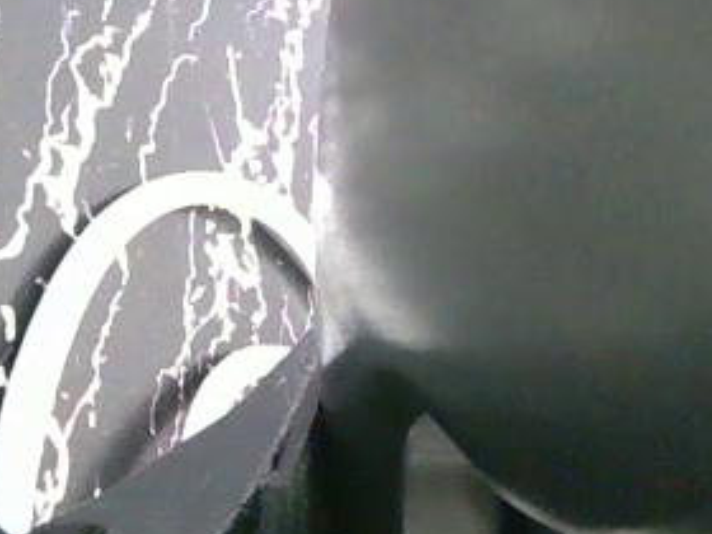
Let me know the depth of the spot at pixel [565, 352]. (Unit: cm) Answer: 7.2 cm
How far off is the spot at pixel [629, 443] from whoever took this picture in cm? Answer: 6.9 cm
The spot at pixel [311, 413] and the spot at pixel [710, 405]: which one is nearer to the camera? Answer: The spot at pixel [710, 405]
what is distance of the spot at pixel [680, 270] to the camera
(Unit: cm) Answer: 6.3 cm
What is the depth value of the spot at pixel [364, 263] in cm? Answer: 9.0 cm
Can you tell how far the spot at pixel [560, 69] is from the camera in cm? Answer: 6.7 cm
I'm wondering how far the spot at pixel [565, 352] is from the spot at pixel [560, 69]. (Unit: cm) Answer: 2.0 cm
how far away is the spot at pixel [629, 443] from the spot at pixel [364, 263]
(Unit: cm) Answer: 3.0 cm
